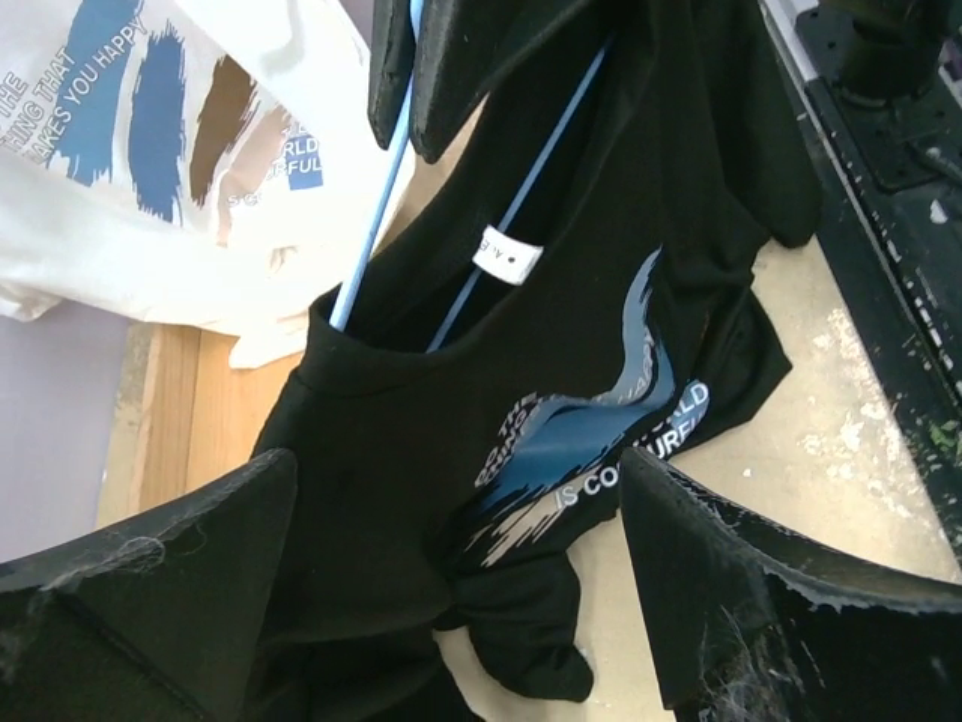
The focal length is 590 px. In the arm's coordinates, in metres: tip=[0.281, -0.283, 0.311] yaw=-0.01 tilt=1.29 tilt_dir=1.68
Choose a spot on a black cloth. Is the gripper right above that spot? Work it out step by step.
Black cloth: at (439, 458)
Going straight down, the gripper lands at: (637, 571)
Gap right in the picture ≈ -0.036 m
Gap up in the picture ≈ 0.023 m
Picture right, in the arm's axes = (cos(yaw), sin(yaw)) = (cos(-0.01), sin(-0.01)) = (1.000, -0.010)
Picture up, in the arm's axes = (-sin(yaw), cos(yaw)) = (0.010, 1.000)
Move = gap right × picture right + gap up × picture up = -0.036 × (1.000, -0.010) + 0.023 × (0.010, 1.000) = (-0.036, 0.023) m
New position = tip + move = (0.281, -0.283) + (-0.036, 0.023) = (0.245, -0.260) m
Distance to move = √((-0.036)² + 0.023²) = 0.043 m
Lined up (within 0.02 m)? 0.043 ≥ 0.02, so no
